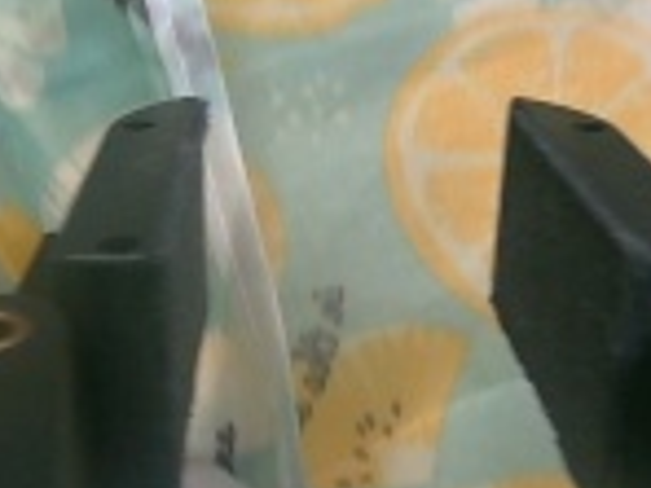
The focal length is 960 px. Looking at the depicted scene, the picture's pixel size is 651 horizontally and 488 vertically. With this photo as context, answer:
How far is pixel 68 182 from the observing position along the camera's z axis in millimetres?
116

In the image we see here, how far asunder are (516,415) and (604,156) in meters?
0.039

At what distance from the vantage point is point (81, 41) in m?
0.126

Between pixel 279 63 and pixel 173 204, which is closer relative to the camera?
pixel 173 204

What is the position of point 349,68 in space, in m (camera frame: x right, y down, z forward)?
(0.003, -0.024, 0.131)

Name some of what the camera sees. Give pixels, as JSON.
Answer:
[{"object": "lemon-print bag", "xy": [508, 94]}]

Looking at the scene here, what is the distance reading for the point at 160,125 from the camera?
0.101m

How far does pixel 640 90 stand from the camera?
129 millimetres

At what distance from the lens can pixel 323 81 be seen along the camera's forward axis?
0.131m

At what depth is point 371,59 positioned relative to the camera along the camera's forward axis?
0.131 meters

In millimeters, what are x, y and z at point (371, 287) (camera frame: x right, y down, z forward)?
(6, 6, 124)

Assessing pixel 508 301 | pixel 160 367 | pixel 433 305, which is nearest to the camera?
pixel 160 367

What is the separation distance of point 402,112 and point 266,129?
1.9 centimetres

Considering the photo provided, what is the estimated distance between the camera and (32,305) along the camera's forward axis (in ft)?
0.252

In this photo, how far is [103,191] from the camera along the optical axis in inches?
3.46

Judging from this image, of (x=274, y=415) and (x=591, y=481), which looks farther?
(x=274, y=415)

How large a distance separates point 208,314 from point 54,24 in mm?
49

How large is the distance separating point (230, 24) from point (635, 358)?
0.255 ft
